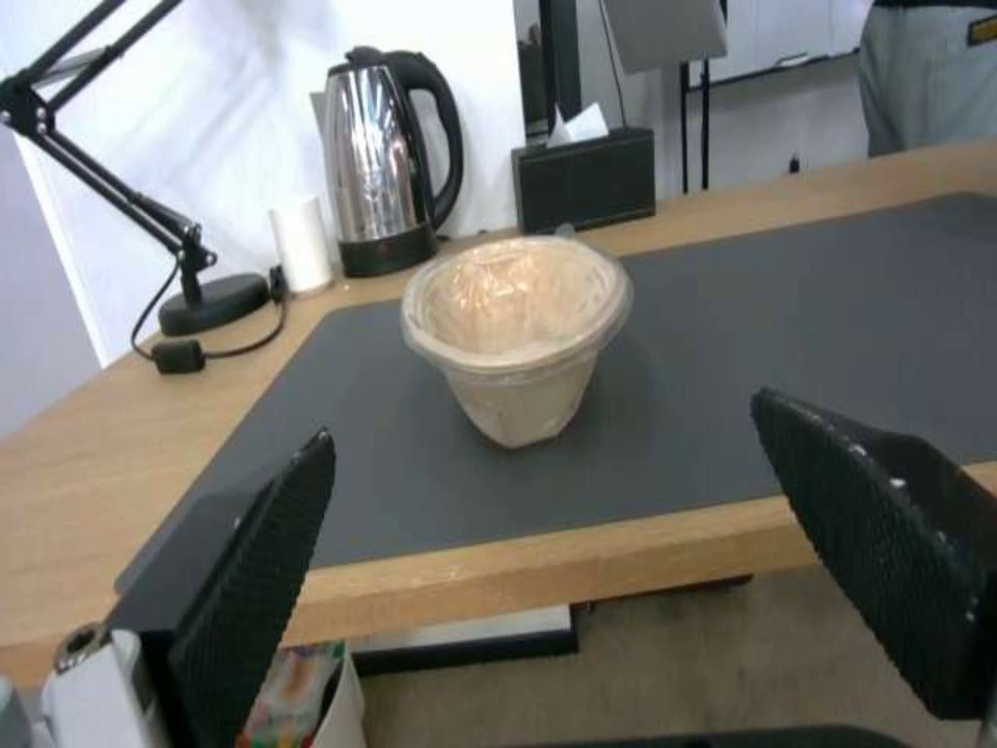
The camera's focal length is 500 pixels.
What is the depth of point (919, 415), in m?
0.275
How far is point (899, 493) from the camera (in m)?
0.079
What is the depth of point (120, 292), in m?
0.917
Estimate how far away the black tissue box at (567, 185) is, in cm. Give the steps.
Physical size ≈ 20.3 cm
Edges: (515, 196), (653, 168)
Size in pixels = √((653 - 515)² + (196 - 168)²) = 141 px
Depth = focal length × physical size / size in pixels = 500 × 20.3 / 141 = 72.0 cm
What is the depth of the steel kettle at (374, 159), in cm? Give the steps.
Physical size ≈ 20.0 cm
Edges: (325, 166), (462, 148)
Size in pixels = √((462 - 325)² + (166 - 148)²) = 138 px
Depth = focal length × physical size / size in pixels = 500 × 20.0 / 138 = 72.5 cm
